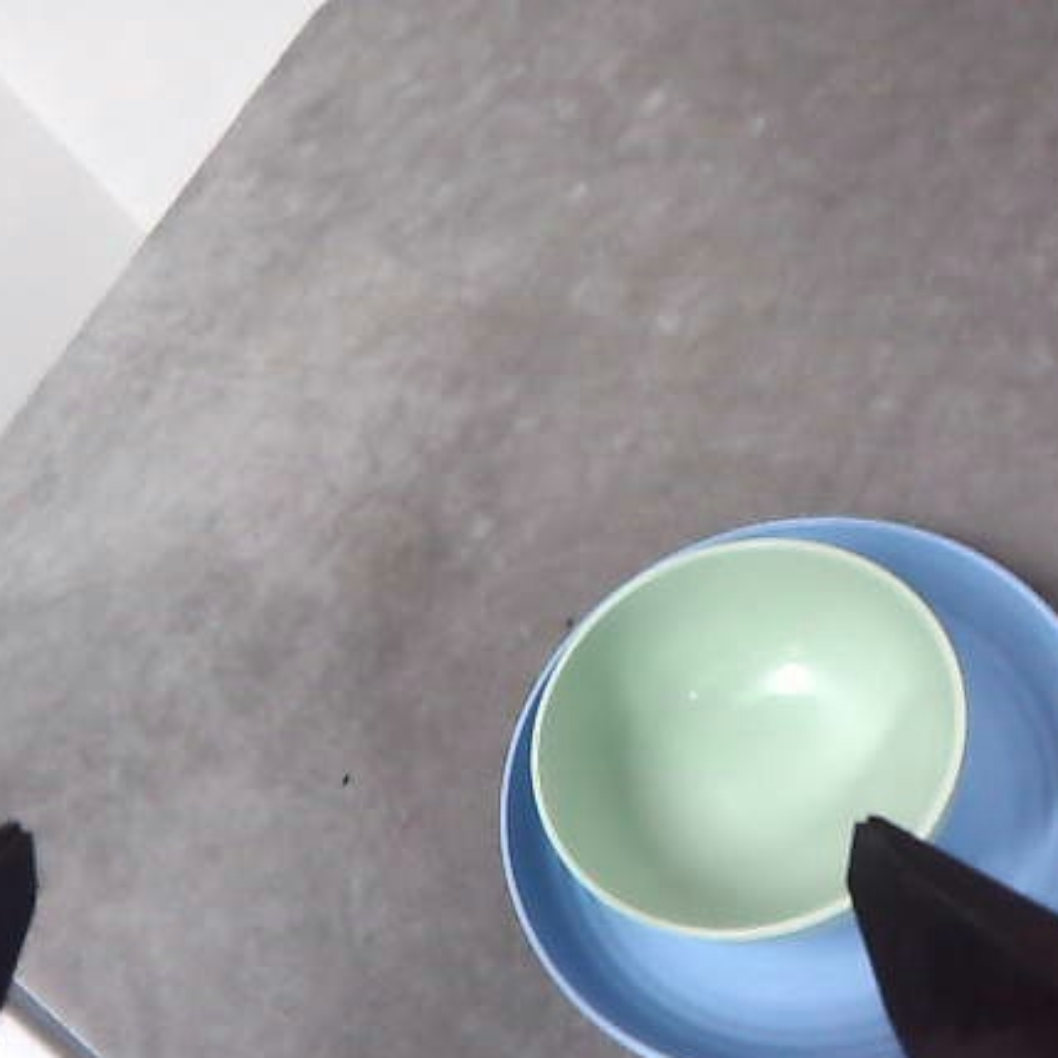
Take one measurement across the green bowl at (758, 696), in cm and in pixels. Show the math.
Real span ≈ 13.4 cm
Edge pixels: (533, 739), (963, 739)
Span in pixels = 963 − 533 = 430 px
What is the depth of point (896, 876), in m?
0.110
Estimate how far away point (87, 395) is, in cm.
80.6
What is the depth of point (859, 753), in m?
0.383
